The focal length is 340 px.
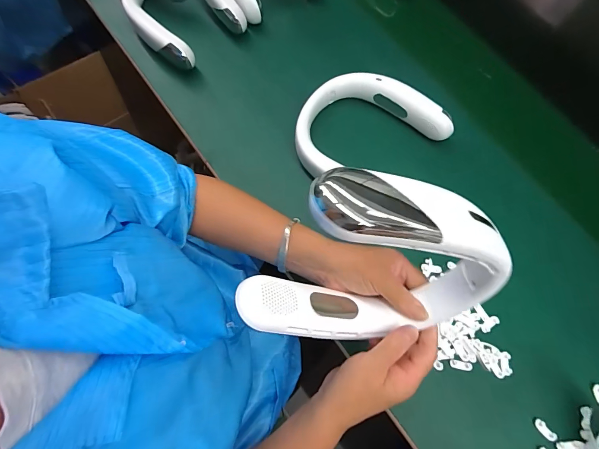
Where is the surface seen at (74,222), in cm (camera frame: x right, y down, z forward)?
(-15.2, -0.1, 23.1)

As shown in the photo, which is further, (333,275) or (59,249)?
(333,275)

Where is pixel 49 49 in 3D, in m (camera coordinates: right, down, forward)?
(-0.735, -0.517, 1.005)

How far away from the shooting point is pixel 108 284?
0.258m

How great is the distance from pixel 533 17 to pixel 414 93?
1.173 m

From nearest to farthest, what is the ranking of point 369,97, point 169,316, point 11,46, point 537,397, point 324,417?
point 169,316, point 324,417, point 537,397, point 369,97, point 11,46

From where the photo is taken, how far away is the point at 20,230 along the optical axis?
18.3 cm

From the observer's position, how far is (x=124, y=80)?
0.870 metres

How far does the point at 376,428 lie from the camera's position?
1.037 m

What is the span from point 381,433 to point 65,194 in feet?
3.660

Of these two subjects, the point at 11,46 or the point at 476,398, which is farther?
the point at 11,46

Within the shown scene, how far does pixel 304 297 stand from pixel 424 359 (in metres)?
0.133

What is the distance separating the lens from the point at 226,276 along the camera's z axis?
19.61 inches

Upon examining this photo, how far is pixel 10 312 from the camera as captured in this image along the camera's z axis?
7.21 inches

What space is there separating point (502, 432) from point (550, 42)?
146.7 centimetres

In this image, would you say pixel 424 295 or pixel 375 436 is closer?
pixel 424 295

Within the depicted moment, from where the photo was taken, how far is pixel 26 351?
187 mm

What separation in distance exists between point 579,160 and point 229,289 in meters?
0.569

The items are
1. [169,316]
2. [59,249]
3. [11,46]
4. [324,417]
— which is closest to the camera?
[59,249]

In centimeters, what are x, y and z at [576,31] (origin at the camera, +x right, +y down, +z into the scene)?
(100.1, -69.9, 123.2)

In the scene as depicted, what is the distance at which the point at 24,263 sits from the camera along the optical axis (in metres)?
0.191

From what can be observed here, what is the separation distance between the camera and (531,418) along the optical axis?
42.9cm

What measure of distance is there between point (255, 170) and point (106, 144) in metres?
0.567
